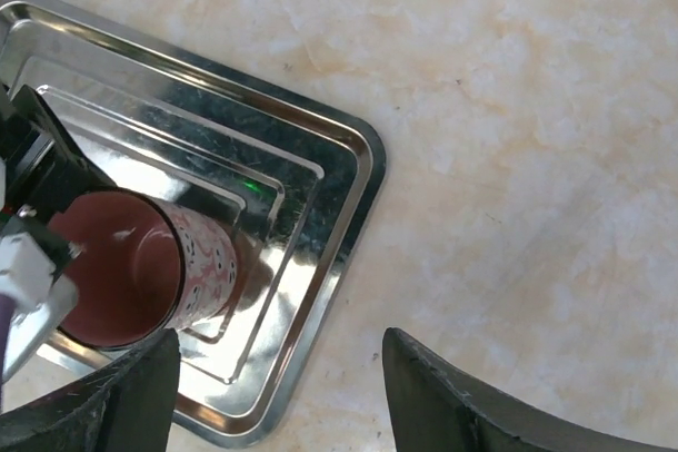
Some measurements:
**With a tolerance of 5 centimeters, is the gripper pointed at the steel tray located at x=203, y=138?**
No.

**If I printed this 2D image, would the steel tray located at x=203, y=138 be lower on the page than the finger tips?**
No.

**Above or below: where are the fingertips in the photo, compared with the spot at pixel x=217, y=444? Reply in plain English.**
In the photo, the fingertips are above the spot at pixel x=217, y=444.

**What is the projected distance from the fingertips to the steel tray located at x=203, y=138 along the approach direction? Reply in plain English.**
In the pointing direction, the distance still to close between the jaws and the steel tray located at x=203, y=138 is 23.3 centimeters.

